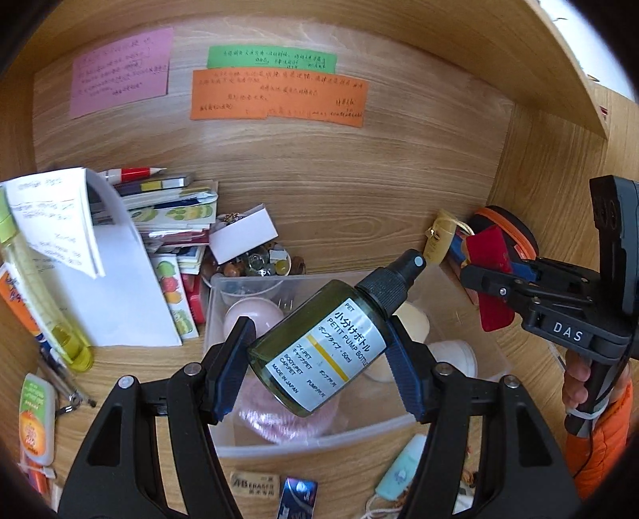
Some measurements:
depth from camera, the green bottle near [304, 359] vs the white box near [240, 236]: closer
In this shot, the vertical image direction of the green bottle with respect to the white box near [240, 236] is down.
